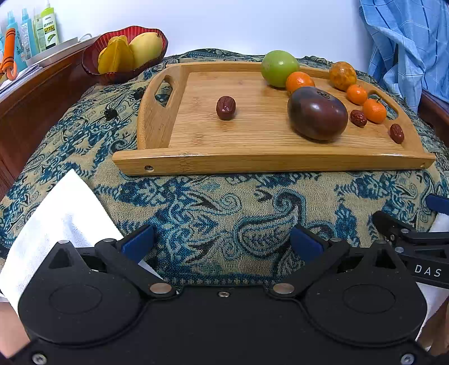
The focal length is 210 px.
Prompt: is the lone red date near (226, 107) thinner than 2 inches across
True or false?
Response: true

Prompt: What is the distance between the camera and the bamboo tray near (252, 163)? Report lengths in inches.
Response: approx. 6.8 inches

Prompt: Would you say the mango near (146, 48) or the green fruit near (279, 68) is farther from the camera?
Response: the mango

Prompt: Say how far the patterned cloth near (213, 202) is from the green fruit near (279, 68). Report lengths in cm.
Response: approx. 21.5 centimeters

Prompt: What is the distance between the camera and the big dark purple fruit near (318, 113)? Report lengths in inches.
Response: approx. 7.0 inches

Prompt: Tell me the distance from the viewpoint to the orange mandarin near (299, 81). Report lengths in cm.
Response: approx. 23.9 centimeters

